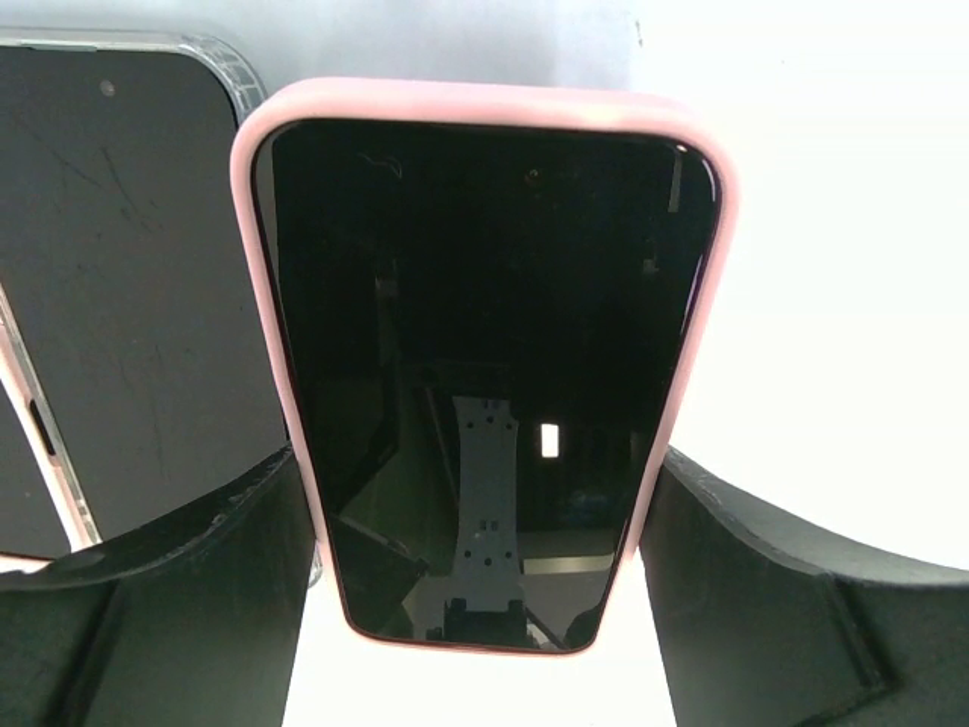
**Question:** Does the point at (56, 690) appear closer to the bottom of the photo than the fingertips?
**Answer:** yes

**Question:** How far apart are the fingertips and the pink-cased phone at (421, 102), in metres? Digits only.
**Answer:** 0.091

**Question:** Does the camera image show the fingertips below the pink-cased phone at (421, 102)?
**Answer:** yes

